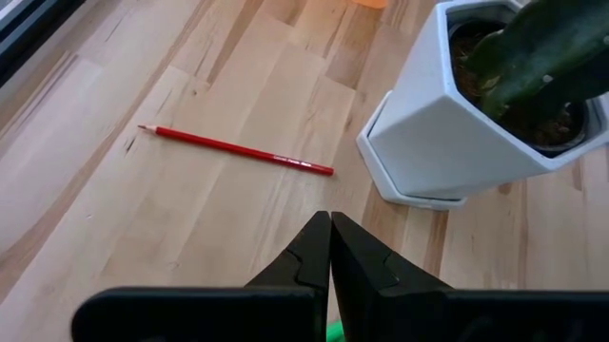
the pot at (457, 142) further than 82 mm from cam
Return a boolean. True
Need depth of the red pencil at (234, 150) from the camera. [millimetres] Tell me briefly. Estimated at 274 mm.
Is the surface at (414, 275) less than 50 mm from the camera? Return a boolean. False
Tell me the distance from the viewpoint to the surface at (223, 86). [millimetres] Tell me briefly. About 294 mm from the camera.
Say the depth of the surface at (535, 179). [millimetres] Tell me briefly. Roughly 363 mm.
